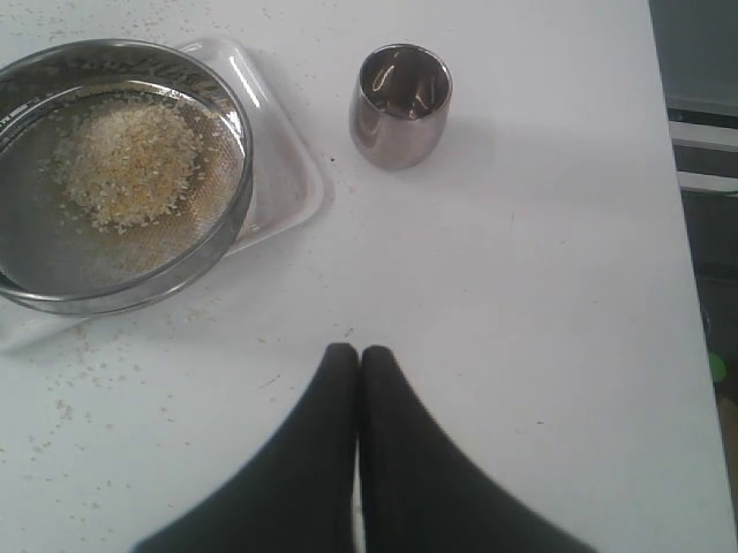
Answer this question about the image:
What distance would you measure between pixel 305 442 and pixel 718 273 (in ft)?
5.20

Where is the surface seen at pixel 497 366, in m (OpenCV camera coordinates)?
(0.091, 0.079, 0.397)

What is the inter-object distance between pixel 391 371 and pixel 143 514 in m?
0.31

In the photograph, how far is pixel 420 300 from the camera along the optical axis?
0.41 meters

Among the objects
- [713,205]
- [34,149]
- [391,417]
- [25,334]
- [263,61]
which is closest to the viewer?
[391,417]

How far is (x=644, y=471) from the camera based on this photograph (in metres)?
0.37

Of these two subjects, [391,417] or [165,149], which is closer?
[391,417]

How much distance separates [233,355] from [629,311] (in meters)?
0.29

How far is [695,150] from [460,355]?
4.927 ft

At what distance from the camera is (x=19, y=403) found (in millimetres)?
368

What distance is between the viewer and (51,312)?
1.191 ft

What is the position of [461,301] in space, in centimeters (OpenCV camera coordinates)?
(6.9, 3.5, 41.7)

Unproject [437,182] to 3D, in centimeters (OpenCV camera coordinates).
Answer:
(5.7, -5.8, 46.1)

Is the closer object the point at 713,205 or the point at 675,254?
the point at 675,254

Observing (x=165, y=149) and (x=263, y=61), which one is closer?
(x=165, y=149)

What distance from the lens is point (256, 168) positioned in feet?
1.49

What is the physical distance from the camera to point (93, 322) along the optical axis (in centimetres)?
39.4

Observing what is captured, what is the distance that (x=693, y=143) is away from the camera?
5.172ft

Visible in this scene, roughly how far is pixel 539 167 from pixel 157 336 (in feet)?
1.06

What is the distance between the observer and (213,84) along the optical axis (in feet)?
1.43

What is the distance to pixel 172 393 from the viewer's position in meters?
0.38

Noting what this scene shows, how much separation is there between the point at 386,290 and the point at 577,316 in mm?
140

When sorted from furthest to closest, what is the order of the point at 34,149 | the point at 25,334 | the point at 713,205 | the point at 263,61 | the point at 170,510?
1. the point at 713,205
2. the point at 263,61
3. the point at 34,149
4. the point at 25,334
5. the point at 170,510
